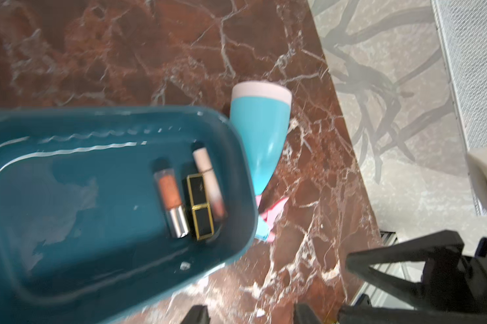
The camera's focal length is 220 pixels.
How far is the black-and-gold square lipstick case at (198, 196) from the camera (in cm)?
26.1
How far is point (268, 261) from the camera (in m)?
0.361
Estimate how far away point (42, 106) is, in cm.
21.4
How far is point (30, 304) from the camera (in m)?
0.190
